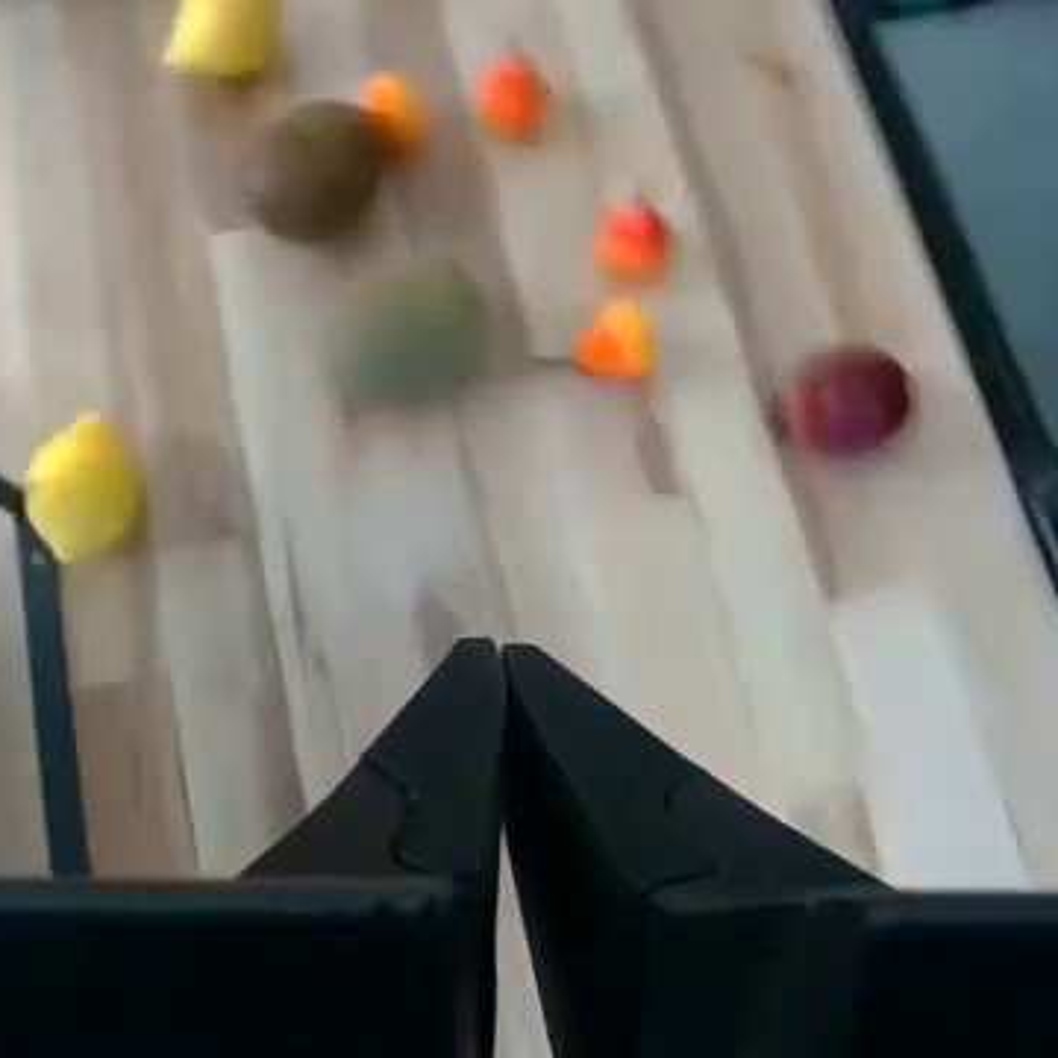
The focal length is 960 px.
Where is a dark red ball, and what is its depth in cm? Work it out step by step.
Position in the image: (847, 401)
Edges: (802, 449), (891, 360)
Size in pixels = √((891 − 802)² + (449 − 360)²) = 126 px
Physical size ≈ 4.7 cm
Depth = focal length × physical size / size in pixels = 960 × 4.7 / 126 = 35.8 cm
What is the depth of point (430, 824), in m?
0.065
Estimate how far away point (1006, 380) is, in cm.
41.3
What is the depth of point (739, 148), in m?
0.450
